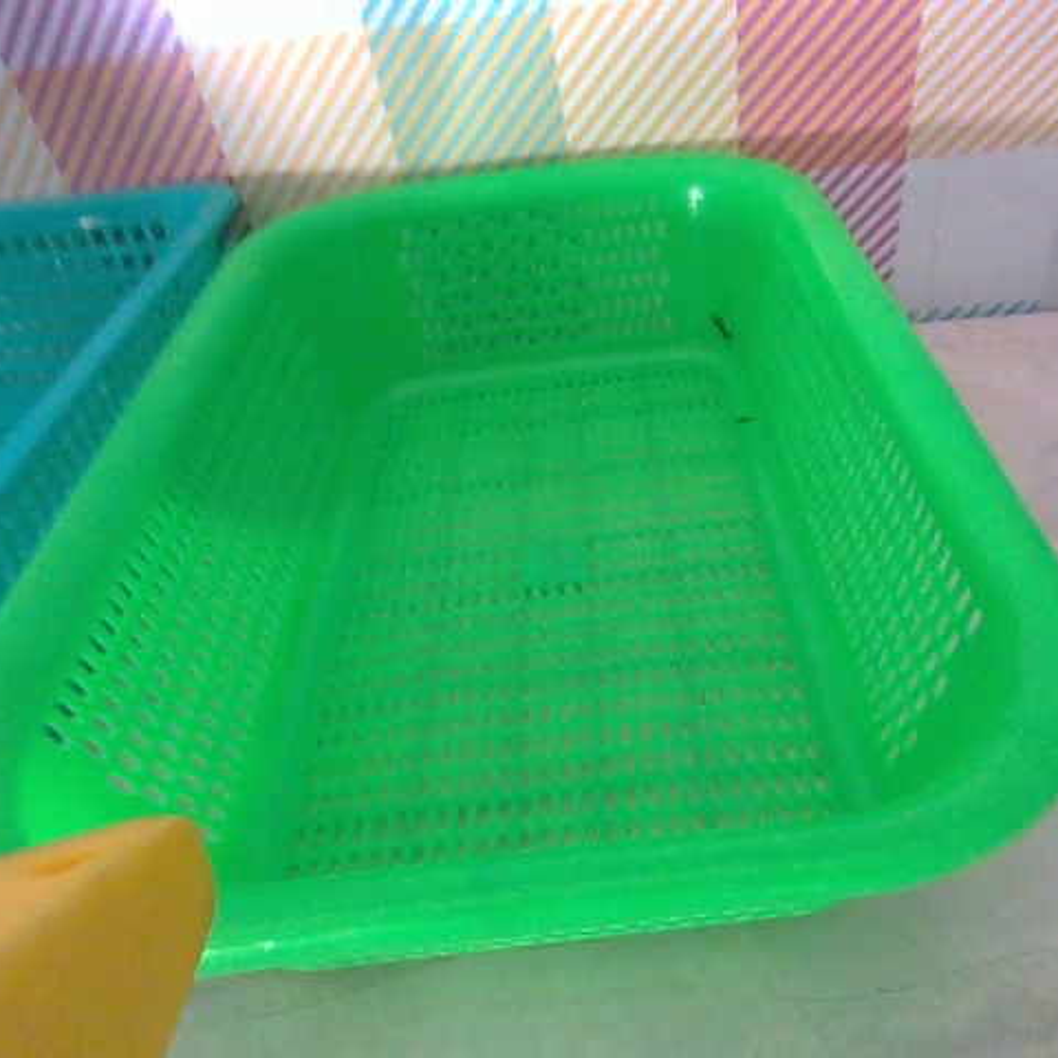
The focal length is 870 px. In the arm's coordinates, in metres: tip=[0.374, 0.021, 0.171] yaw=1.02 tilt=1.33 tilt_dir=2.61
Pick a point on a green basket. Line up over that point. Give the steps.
Green basket: at (990, 574)
Spot straight below the gripper: below the image
Error right in the image ≈ 0.081 m
Error up in the image ≈ 0.105 m
Image right, in the arm's axes = (cos(yaw), sin(yaw)) = (cos(1.02), sin(1.02)) = (0.523, 0.852)
Image up, in the arm's axes = (-sin(yaw), cos(yaw)) = (-0.852, 0.523)
Move = error right · image right + error up · image up = 0.081 · (0.523, 0.852) + 0.105 · (-0.852, 0.523) = (-0.047, 0.124) m
Goal = tip + move = (0.374, 0.021) + (-0.047, 0.124) = (0.327, 0.145) m
Distance to move = √((-0.047)² + 0.124²) = 0.133 m
Already lined up (within 0.02 m)? 0.133 ≥ 0.02, so no
